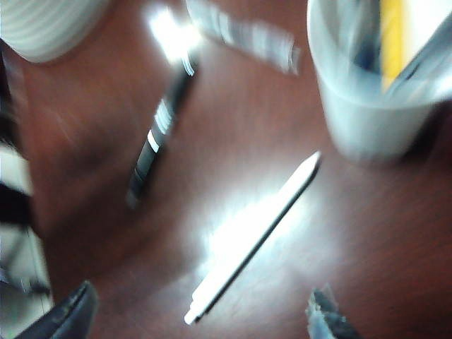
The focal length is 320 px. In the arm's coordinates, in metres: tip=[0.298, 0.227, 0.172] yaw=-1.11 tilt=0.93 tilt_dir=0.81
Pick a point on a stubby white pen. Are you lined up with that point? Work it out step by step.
Stubby white pen: pixel (255, 241)
Going straight down, the gripper lands at: (300, 281)
Offset right in the picture ≈ -0.030 m
Offset up in the picture ≈ 0.025 m
Picture right, in the arm's axes = (cos(yaw), sin(yaw)) = (cos(-1.11), sin(-1.11)) = (0.445, -0.896)
Picture up, in the arm's axes = (-sin(yaw), cos(yaw)) = (0.896, 0.445)
Move = offset right × picture right + offset up × picture up = -0.030 × (0.445, -0.896) + 0.025 × (0.896, 0.445) = (0.009, 0.038) m
Target = tip + move = (0.298, 0.227) + (0.009, 0.038) = (0.307, 0.265) m
Length of the move = √(0.009² + 0.038²) = 0.039 m
Lined up (within 0.02 m)? 0.039 ≥ 0.02, so no
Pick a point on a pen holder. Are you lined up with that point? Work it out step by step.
Pen holder: pixel (374, 105)
Going straight down, the gripper lands at: (300, 281)
Offset right in the picture ≈ 0.054 m
Offset up in the picture ≈ 0.079 m
Picture right, in the arm's axes = (cos(yaw), sin(yaw)) = (cos(-1.11), sin(-1.11)) = (0.445, -0.896)
Picture up, in the arm's axes = (-sin(yaw), cos(yaw)) = (0.896, 0.445)
Move = offset right × picture right + offset up × picture up = 0.054 × (0.445, -0.896) + 0.079 × (0.896, 0.445) = (0.095, -0.013) m
Target = tip + move = (0.298, 0.227) + (0.095, -0.013) = (0.393, 0.214) m
Length of the move = √(0.095² + (-0.013)²) = 0.096 m
Lined up (within 0.02 m)? 0.096 ≥ 0.02, so no
